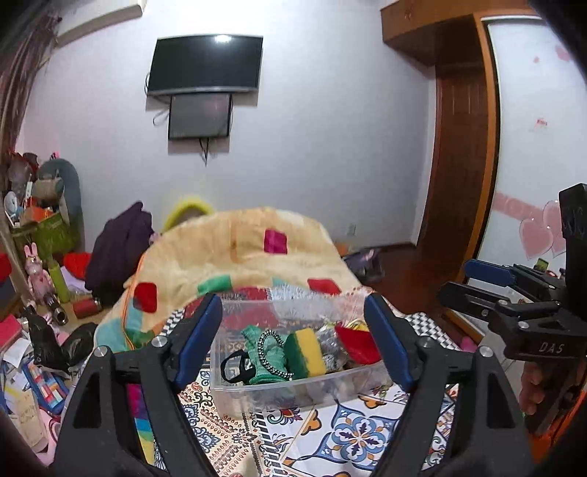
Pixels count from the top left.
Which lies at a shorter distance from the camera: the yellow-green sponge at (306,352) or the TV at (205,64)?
The yellow-green sponge
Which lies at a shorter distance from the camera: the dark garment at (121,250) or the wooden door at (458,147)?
The dark garment
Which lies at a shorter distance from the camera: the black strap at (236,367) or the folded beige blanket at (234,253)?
The black strap
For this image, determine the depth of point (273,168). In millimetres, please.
1534 millimetres
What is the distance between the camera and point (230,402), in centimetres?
19.1 centimetres
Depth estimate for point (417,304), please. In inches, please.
55.2 inches
